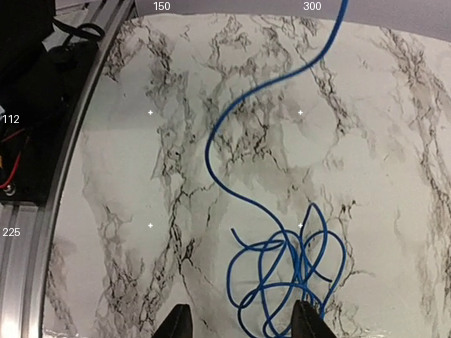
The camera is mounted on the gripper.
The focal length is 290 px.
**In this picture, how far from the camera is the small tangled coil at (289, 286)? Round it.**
About 18 centimetres.

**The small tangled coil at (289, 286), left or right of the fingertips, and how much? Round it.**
Right by 3 centimetres.

